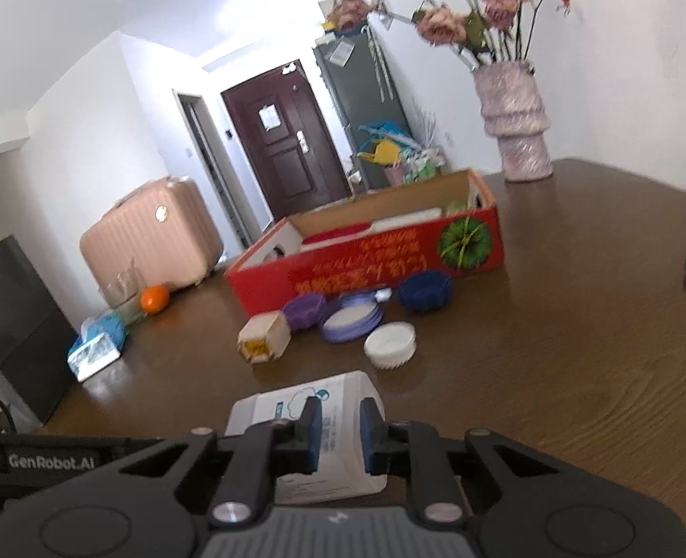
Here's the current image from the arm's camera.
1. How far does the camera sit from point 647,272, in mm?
Roughly 257 millimeters from the viewpoint.
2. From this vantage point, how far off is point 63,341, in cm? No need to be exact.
56 centimeters from the camera.
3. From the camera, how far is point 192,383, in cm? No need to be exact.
Roughly 37 centimeters.
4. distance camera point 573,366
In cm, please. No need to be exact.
It's about 21 centimeters away.
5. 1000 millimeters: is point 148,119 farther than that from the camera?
yes
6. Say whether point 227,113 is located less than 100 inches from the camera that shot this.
no
